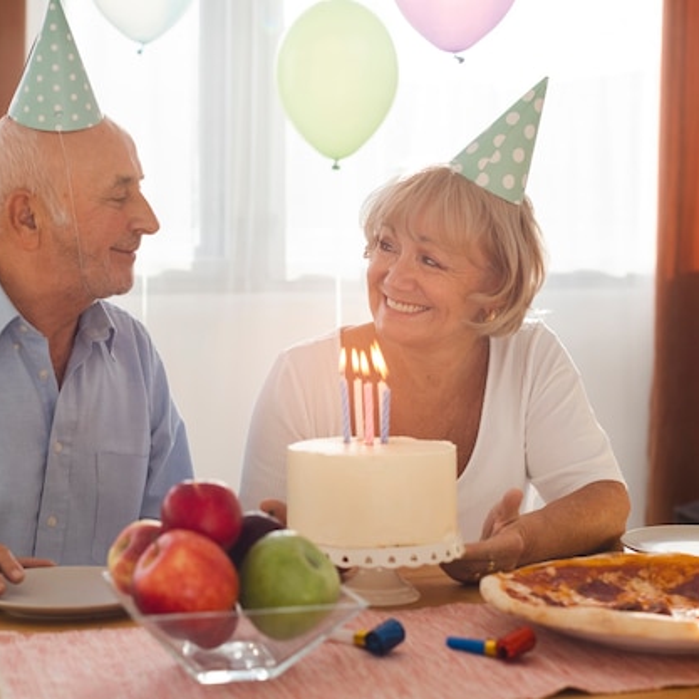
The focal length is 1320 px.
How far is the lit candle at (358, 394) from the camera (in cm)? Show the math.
Opposite edges: (356, 350), (359, 439)
Real span ≈ 10.3 cm
Span in pixels = √((359 - 356)² + (439 - 350)²) = 89 px
Depth = focal length × real span / span in pixels = 1320 × 10.3 / 89 = 152.8 cm
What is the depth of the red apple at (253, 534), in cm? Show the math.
Opposite edges: (235, 567), (282, 523)
Real span ≈ 6.0 cm
Span in pixels = √((282 - 235)² + (567 - 523)²) = 64 px
Depth = focal length × real span / span in pixels = 1320 × 6.0 / 64 = 123.8 cm
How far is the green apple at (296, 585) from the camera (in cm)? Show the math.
Opposite edges: (287, 529), (287, 640)
Real span ≈ 9.7 cm
Span in pixels = 640 - 529 = 111 px
Depth = focal length × real span / span in pixels = 1320 × 9.7 / 111 = 115.4 cm
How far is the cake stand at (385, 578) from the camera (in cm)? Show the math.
Opposite edges: (329, 558), (464, 548)
Real span ≈ 14.6 cm
Span in pixels = √((464 - 329)² + (558 - 548)²) = 135 px
Depth = focal length × real span / span in pixels = 1320 × 14.6 / 135 = 142.8 cm
